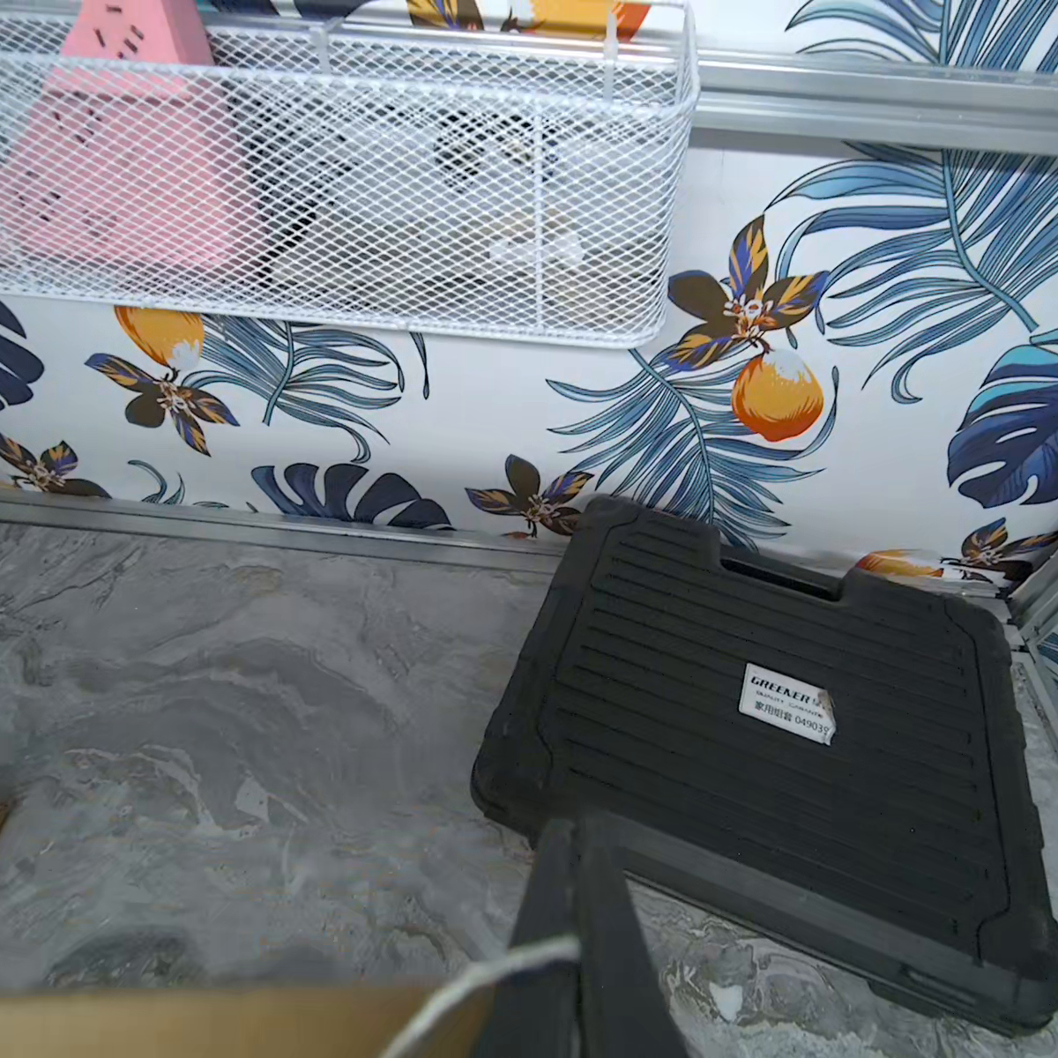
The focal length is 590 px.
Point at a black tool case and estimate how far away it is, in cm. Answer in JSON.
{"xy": [867, 843], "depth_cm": 38.4}
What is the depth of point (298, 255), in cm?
30.4
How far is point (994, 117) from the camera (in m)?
0.330
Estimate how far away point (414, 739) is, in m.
0.485
